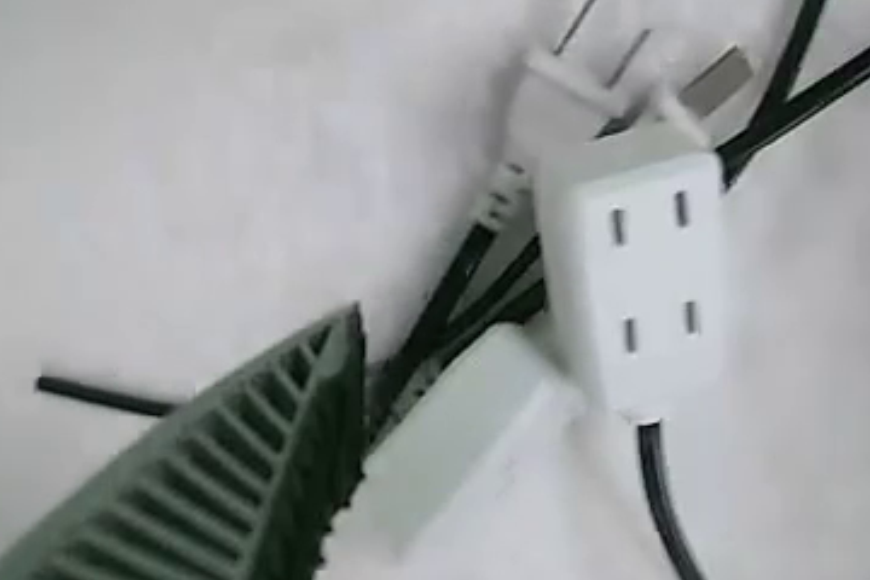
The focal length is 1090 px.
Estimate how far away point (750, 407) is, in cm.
23.5
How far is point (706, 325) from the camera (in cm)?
20.4
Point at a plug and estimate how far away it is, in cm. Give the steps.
Location: (629, 204)
Opposite edges: (626, 132), (636, 422)
Apparent size = sqrt((636 - 626)**2 + (422 - 132)**2) = 290 px
Actual size ~ 5.5 cm
Depth = focal length * actual size / apparent size = 1090 * 5.5 / 290 = 20.7 cm
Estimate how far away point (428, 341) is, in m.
0.236
